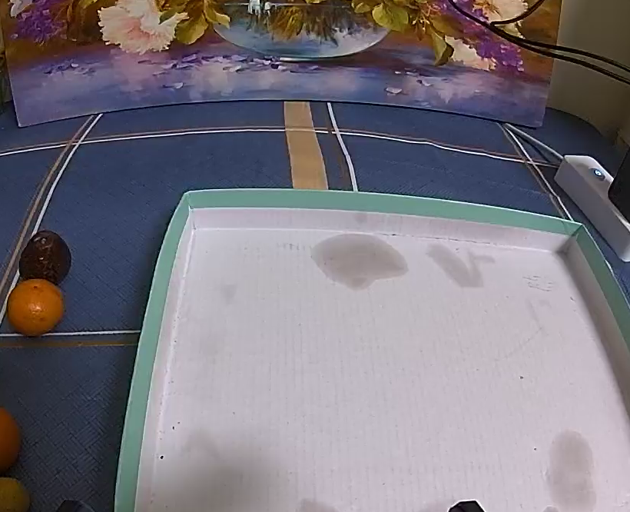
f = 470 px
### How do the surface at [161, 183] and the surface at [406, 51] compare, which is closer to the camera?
surface at [161, 183]

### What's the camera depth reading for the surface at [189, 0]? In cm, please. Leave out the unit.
40.8

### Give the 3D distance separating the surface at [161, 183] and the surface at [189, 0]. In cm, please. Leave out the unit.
21.0

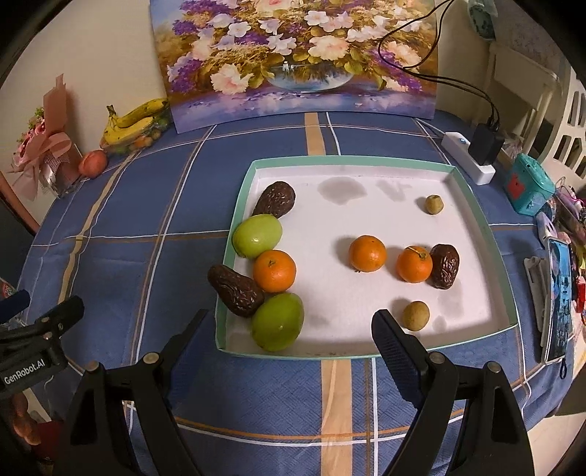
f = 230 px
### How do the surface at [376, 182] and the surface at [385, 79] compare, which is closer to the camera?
surface at [376, 182]

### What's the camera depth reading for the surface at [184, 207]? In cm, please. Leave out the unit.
28.6

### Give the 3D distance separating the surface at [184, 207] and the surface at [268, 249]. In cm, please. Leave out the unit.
16.1

